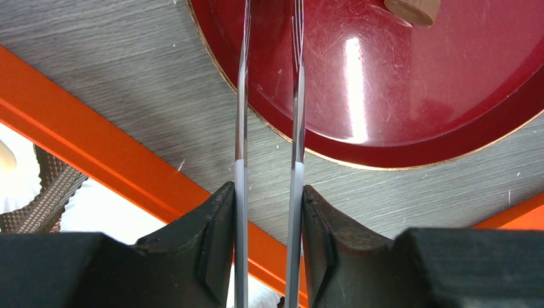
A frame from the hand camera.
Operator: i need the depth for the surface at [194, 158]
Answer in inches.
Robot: 8.6 in
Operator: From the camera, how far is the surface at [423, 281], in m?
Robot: 0.034 m
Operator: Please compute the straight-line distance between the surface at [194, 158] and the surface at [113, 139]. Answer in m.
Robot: 0.058 m
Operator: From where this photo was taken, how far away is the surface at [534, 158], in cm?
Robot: 25.2 cm
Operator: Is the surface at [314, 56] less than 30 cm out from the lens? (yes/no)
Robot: Yes
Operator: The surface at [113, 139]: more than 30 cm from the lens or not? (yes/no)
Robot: No
